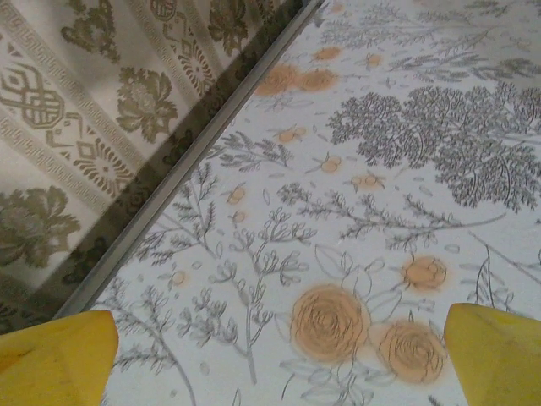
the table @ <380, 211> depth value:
0.195m
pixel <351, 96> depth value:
0.260m
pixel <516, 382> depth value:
0.068m
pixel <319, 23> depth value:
0.337m
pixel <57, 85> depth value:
0.236m
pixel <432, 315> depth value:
0.157m
